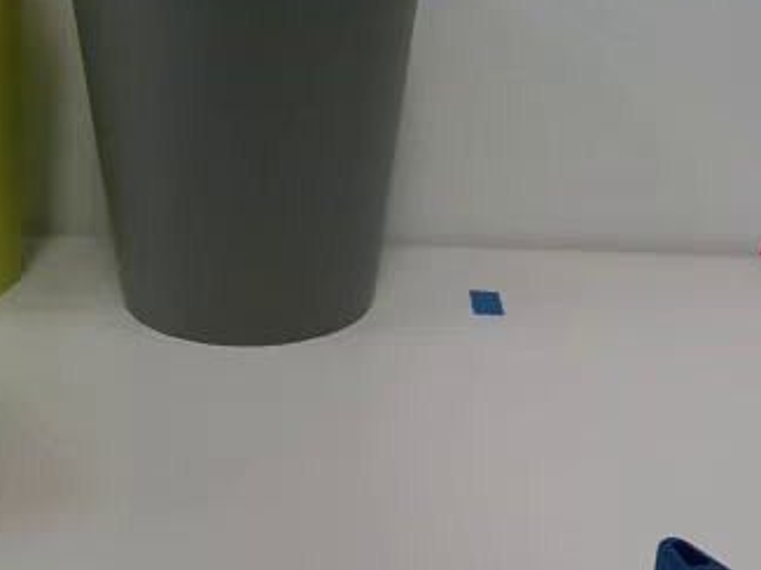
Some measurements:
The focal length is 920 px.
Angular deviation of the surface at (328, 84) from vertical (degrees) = 7
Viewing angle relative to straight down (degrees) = 68
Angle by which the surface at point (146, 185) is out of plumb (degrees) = 7
